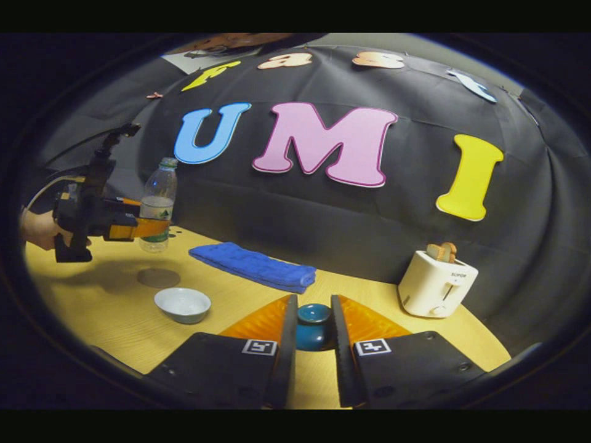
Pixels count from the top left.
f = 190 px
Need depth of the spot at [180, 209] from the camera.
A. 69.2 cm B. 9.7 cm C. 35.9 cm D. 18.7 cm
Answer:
A
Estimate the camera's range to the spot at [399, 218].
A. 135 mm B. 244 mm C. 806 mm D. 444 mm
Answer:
D
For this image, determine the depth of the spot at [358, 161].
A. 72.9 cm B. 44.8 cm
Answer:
B
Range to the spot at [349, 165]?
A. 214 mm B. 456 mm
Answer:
B
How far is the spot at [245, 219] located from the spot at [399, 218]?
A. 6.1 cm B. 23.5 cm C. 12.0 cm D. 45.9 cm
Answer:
D
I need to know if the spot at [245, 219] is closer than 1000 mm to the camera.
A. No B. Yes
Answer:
B
